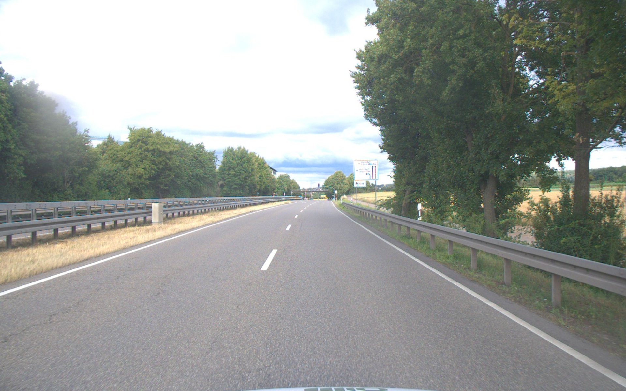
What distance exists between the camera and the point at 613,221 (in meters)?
12.0

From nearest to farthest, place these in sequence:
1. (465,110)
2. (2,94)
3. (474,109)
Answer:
(474,109) → (465,110) → (2,94)

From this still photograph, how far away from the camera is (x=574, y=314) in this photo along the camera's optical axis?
24.4 ft

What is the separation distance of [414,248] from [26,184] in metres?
32.7

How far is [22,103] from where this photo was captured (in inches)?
1418

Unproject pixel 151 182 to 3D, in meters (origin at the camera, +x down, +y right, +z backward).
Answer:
(-1.16, -21.43, -67.74)

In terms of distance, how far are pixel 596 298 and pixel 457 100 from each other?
390 inches

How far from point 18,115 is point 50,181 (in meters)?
7.64

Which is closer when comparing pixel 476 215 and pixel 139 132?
pixel 476 215

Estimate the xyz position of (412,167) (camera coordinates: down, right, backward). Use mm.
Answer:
(-1470, 5999, -33292)

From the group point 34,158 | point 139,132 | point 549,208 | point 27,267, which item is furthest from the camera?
point 139,132

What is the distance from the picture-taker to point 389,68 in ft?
59.1

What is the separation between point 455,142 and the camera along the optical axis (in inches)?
802

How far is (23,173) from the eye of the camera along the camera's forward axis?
32.9 metres

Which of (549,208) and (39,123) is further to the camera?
(39,123)

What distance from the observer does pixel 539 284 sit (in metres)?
10.0

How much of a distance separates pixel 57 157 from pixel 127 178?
2164cm

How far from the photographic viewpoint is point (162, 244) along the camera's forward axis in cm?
1547

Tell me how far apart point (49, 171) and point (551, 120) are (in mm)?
36941

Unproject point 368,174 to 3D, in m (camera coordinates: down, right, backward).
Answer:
(-1.71, 5.23, -54.12)

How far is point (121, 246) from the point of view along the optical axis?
14.0 meters

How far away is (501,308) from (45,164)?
38.1 meters

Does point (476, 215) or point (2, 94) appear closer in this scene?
point (476, 215)
